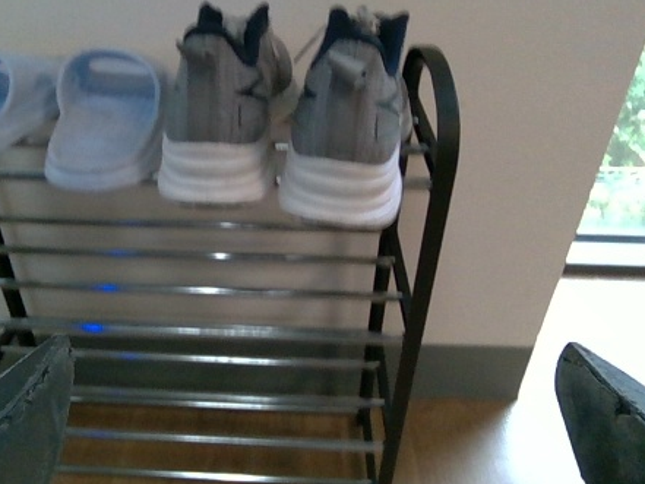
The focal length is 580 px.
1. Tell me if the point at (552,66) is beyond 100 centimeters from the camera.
Nope.
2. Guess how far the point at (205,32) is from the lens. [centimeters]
36.4 centimeters.
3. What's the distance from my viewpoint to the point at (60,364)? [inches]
3.5 inches.
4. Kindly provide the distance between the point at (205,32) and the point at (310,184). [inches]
4.7 inches.
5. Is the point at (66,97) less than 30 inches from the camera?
Yep.
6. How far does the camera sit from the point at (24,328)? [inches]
25.5 inches.
